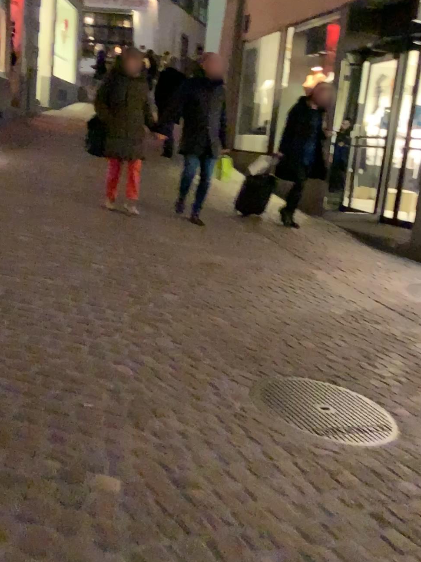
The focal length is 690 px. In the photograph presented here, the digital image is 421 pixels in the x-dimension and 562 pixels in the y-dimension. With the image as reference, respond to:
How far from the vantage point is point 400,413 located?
3.37m

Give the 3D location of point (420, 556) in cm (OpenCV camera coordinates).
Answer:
(68, 90, 220)

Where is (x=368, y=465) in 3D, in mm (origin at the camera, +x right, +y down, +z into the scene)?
(635, 744, 2745)

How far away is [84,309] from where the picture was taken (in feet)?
12.7

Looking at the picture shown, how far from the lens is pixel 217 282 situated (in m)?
4.99

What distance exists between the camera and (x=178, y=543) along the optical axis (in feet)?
6.52

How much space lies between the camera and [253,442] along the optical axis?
2732mm

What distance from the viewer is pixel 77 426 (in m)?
2.55

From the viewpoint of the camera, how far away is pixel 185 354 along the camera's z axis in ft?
11.5

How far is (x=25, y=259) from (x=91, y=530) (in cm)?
291

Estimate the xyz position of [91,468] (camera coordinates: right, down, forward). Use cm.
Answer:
(-40, 63, 228)

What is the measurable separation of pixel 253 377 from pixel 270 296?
5.22ft

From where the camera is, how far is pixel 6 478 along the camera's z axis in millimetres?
2131

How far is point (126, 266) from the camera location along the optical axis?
493cm

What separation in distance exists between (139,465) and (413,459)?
4.05 ft
